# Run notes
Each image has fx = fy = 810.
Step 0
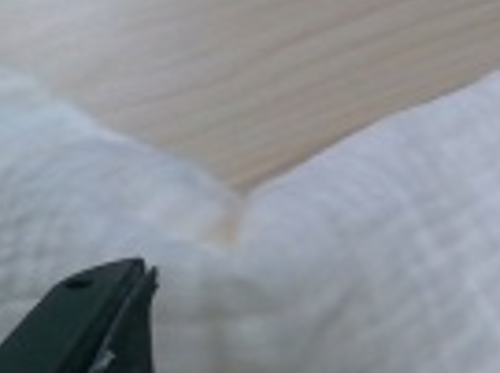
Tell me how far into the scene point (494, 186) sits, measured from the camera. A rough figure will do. about 21 cm
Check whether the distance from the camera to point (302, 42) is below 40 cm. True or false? true
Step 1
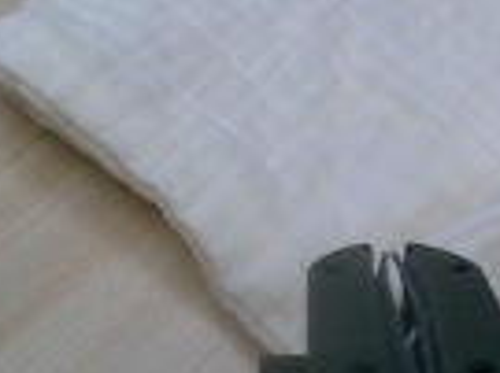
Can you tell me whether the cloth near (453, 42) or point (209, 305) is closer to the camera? point (209, 305)
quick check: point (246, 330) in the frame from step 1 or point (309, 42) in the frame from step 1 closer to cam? point (246, 330) in the frame from step 1
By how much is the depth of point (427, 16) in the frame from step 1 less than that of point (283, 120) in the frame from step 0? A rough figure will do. 7 cm
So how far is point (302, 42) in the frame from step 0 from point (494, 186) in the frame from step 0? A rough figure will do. about 9 cm
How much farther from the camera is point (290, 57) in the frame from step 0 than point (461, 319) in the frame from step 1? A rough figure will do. 19 cm
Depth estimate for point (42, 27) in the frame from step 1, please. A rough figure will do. about 16 cm
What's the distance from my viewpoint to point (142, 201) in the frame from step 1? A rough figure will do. about 15 cm
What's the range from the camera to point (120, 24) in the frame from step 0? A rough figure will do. about 27 cm
